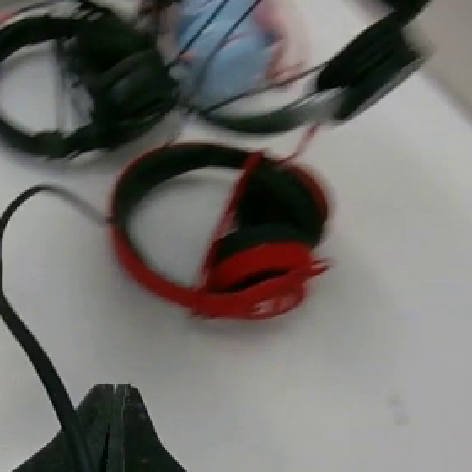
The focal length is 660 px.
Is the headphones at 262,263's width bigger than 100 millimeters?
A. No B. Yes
B

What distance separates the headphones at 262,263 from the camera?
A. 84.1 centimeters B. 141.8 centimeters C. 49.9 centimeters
C

